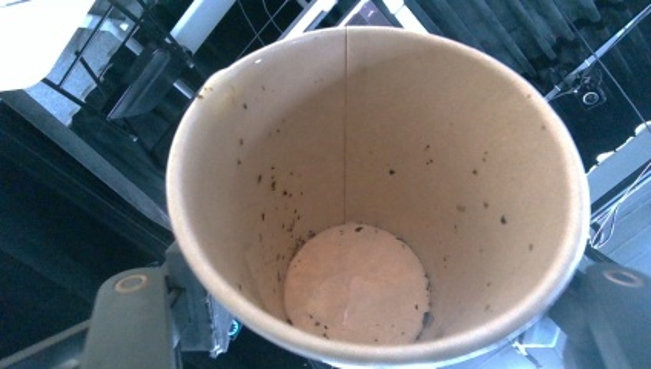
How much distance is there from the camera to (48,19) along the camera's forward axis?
1.018ft

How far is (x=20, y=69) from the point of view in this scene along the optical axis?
33.2 centimetres

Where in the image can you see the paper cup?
[376, 191]
